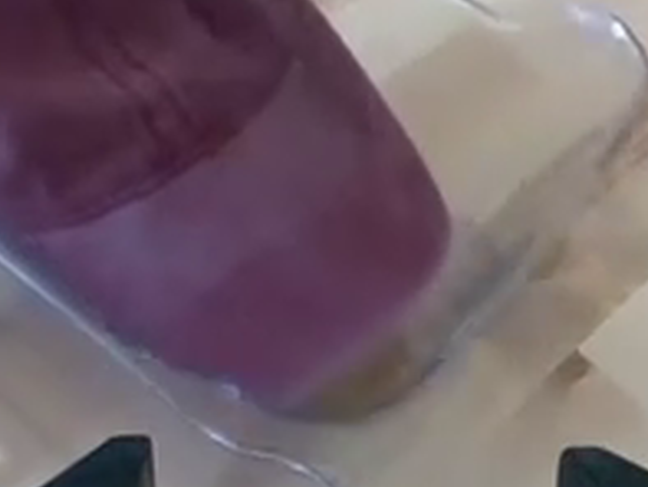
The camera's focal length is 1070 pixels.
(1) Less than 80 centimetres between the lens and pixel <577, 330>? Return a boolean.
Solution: True
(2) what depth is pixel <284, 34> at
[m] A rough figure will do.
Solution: 0.33 metres
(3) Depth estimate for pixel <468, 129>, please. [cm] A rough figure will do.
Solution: 43 centimetres
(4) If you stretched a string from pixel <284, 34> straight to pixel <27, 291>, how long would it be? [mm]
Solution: 129 millimetres
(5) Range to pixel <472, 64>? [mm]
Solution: 455 millimetres
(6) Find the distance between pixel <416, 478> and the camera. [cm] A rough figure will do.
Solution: 35 centimetres
